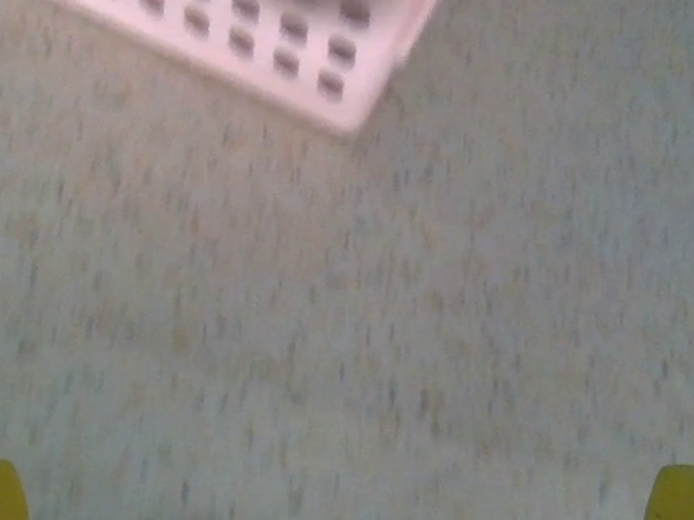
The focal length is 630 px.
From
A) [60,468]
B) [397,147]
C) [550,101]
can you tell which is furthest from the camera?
[550,101]

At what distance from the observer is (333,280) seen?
193mm

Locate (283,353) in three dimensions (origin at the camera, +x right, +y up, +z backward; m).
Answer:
(-0.018, -0.026, -0.179)

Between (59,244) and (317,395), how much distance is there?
0.277ft

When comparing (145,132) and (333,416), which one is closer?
(333,416)

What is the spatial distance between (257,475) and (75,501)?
1.77 inches

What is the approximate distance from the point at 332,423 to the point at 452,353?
4.4 cm

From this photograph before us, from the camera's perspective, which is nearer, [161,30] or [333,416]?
[333,416]

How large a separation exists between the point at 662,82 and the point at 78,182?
9.25 inches

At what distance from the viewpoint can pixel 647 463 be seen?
194 mm

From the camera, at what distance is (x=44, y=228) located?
6.94 inches

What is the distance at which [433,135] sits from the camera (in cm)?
22.6

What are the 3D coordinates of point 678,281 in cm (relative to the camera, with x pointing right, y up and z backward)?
(11.8, -0.8, -22.7)

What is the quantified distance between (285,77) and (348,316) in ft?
0.25

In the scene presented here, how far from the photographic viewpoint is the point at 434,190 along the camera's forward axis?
21.6cm

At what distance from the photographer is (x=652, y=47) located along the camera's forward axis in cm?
27.8

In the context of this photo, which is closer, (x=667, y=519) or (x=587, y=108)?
(x=667, y=519)

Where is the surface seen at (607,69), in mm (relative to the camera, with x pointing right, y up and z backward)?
(107, 79, -265)

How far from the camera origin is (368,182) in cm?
21.1

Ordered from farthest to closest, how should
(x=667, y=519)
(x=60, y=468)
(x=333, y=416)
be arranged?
(x=333, y=416) > (x=60, y=468) > (x=667, y=519)

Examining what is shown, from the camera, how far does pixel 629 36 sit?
0.28 meters

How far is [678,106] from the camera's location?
26.6 centimetres

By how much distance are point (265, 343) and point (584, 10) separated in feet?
0.68
